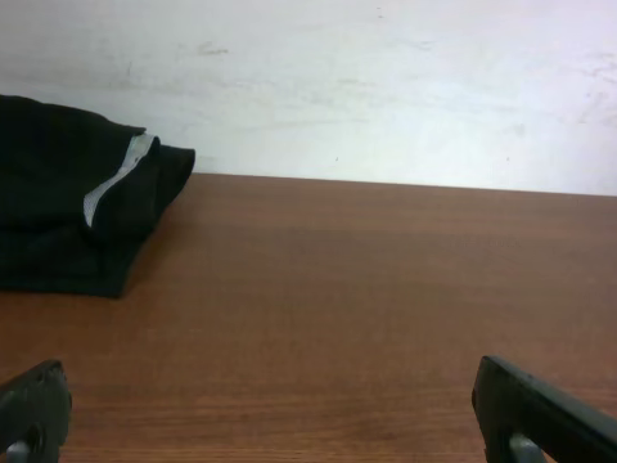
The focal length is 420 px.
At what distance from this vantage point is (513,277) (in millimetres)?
471

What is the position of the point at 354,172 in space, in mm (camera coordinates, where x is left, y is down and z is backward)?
(-68, -88, -640)

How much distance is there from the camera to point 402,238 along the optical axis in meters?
0.514

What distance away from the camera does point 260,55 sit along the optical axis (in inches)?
21.21

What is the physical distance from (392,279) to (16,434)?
0.391 m

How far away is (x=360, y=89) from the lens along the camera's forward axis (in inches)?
22.72

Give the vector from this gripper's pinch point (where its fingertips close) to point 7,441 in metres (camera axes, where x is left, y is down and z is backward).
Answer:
(0.045, 0.003, 0.025)

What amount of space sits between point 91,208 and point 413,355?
0.294m

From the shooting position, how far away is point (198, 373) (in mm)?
301

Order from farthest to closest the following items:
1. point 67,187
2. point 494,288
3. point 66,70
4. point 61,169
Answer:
point 66,70, point 494,288, point 61,169, point 67,187

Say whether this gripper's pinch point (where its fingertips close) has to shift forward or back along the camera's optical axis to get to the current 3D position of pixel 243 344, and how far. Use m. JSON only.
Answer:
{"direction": "forward", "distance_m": 0.238}

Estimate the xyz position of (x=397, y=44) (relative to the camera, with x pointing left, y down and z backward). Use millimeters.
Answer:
(-116, -244, -554)

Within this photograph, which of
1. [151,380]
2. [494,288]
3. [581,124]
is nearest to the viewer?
[151,380]

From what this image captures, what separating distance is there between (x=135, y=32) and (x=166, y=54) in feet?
0.143

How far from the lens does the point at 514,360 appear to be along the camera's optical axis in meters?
0.358

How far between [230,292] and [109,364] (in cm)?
12.2

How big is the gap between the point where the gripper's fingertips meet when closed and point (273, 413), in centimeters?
20.8

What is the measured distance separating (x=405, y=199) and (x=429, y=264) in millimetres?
160

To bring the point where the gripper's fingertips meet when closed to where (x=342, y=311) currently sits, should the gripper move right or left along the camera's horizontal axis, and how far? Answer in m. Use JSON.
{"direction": "right", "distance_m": 0.039}

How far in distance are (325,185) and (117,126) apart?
29.4cm

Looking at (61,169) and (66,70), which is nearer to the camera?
(61,169)

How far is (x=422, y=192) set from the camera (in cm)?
64.2

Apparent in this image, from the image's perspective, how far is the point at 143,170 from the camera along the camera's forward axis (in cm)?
43.7

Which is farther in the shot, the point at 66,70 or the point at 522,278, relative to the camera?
the point at 66,70

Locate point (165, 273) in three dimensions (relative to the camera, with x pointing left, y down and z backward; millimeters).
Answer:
(139, 41, -396)

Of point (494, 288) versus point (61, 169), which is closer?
point (61, 169)

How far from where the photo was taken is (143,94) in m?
0.542
